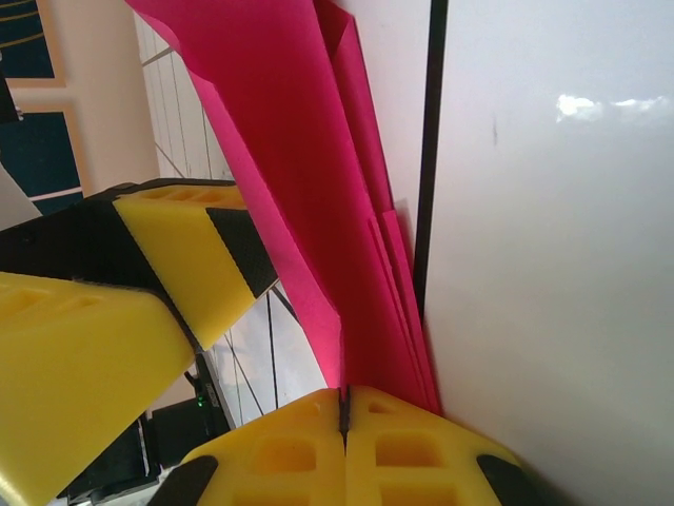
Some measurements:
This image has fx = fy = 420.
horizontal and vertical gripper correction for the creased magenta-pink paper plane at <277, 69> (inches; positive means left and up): 0.6, 2.7
